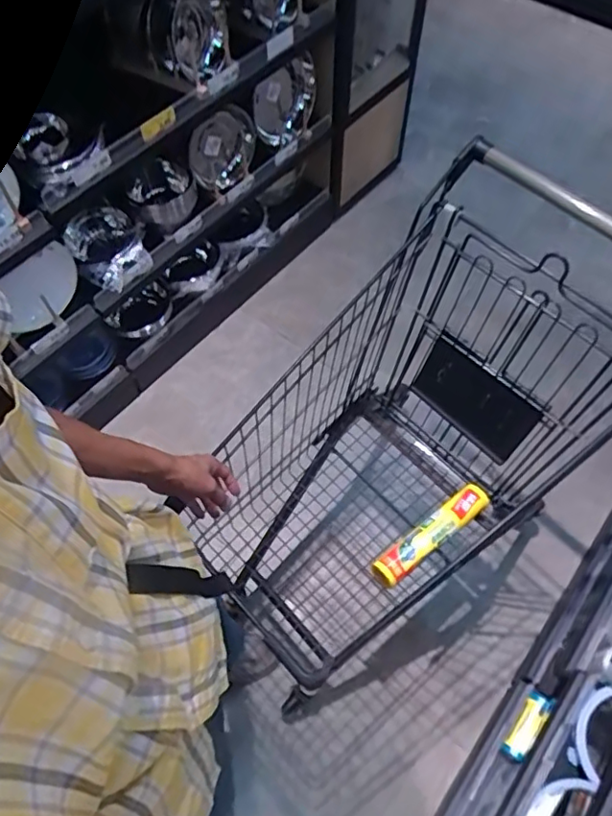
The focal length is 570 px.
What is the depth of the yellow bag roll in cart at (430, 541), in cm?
105.7
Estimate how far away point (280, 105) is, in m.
1.499
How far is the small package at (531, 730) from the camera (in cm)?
113.4
